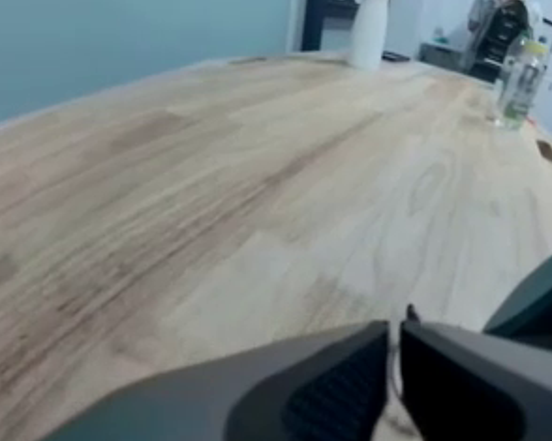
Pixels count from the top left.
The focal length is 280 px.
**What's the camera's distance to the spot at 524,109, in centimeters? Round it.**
The depth at the spot at 524,109 is 37 cm.

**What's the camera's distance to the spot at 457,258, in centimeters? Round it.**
The depth at the spot at 457,258 is 19 cm.

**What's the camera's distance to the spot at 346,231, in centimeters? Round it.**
The depth at the spot at 346,231 is 23 cm.

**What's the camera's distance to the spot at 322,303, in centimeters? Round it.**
The depth at the spot at 322,303 is 18 cm.

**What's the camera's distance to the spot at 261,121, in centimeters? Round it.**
The depth at the spot at 261,121 is 40 cm.

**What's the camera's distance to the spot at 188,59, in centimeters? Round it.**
The depth at the spot at 188,59 is 92 cm.

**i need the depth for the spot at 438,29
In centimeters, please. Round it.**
Along the camera's viewing axis, the spot at 438,29 is 221 cm out.

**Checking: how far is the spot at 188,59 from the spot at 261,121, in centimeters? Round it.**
A straight line from the spot at 188,59 to the spot at 261,121 would be 71 cm long.

